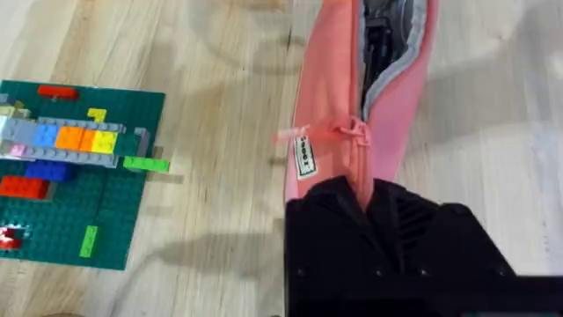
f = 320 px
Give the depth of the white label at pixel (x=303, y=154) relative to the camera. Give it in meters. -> around 0.215 m
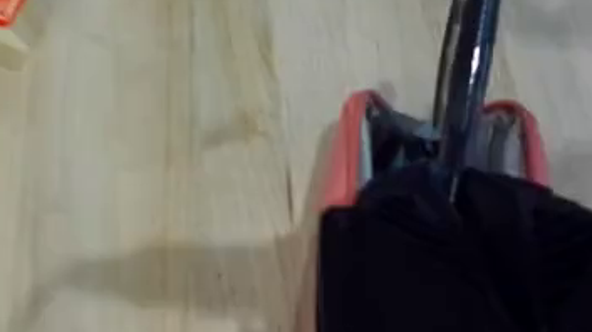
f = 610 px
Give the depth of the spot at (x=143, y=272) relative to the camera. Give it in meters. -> around 0.323 m
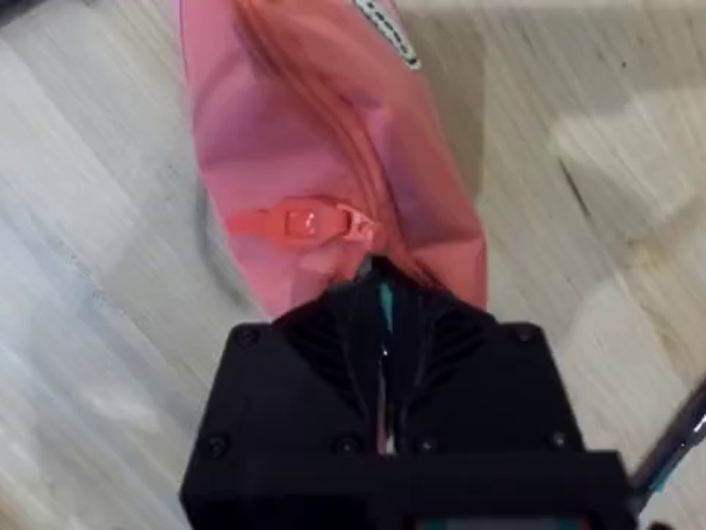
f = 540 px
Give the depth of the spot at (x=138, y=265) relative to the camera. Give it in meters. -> around 0.281 m
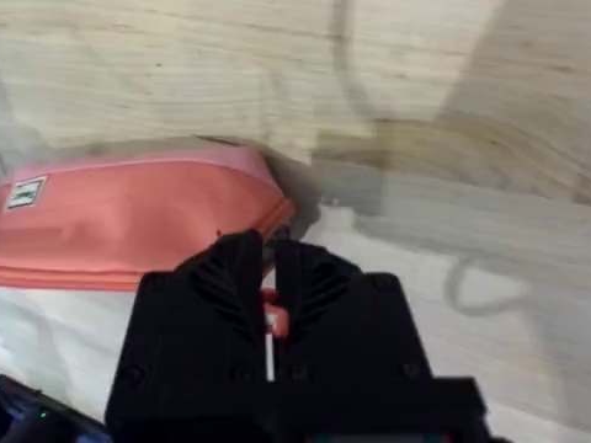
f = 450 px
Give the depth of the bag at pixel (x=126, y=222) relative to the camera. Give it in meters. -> around 0.240 m
